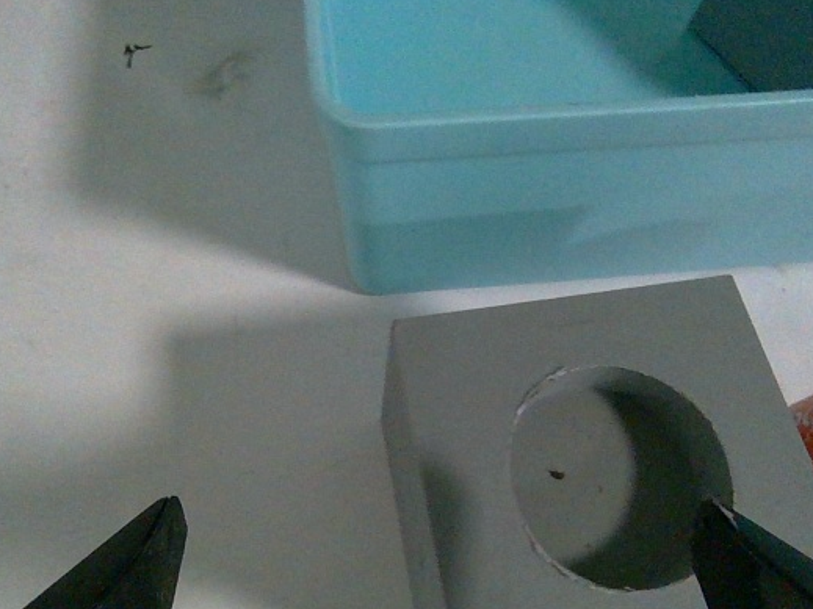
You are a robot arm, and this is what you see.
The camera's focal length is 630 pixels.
After a quarter turn to the right, which edge would the round hollow be closer to, the bottom or top?
A) top B) bottom
B) bottom
Should the operator aim the camera further left or right to push the round hollow out of the frame sooner?
A) right B) left
B) left
